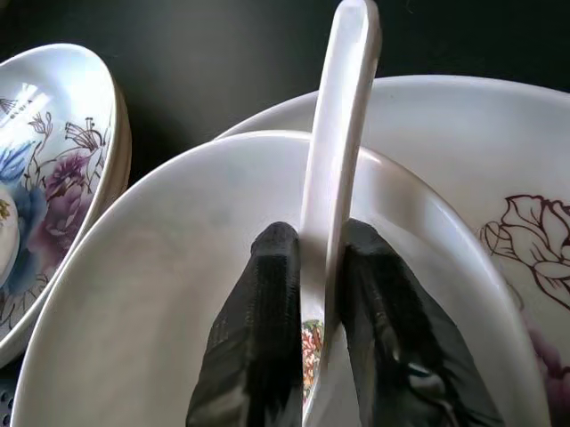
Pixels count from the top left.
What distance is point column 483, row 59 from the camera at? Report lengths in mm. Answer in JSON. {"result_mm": 155}
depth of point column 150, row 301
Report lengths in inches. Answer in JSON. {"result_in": 5.5}
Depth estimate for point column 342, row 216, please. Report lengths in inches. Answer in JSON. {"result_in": 3.3}
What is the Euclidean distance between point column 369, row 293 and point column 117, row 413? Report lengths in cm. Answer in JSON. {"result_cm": 11.3}
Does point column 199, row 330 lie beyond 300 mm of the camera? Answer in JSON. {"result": false}
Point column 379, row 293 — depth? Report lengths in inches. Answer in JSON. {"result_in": 2.6}
